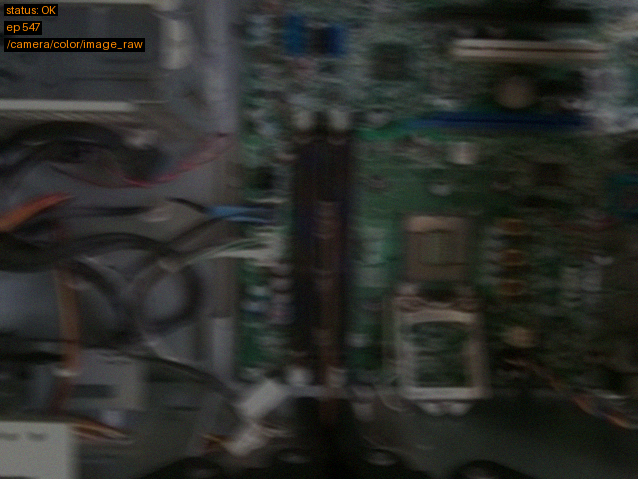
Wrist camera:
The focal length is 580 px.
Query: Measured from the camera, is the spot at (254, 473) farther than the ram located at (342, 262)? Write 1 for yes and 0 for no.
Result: 0
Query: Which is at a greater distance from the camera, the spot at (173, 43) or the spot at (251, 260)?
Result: spot at (251, 260)
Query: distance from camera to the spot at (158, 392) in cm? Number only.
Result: 33.5
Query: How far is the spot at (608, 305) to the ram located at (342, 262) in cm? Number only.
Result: 16.8
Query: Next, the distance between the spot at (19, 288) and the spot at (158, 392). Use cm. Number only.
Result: 11.0
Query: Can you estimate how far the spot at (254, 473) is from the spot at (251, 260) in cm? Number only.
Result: 23.5
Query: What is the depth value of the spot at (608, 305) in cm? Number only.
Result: 36.6
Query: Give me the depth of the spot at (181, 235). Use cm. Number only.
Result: 30.4
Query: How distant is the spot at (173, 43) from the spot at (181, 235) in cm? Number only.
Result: 12.7
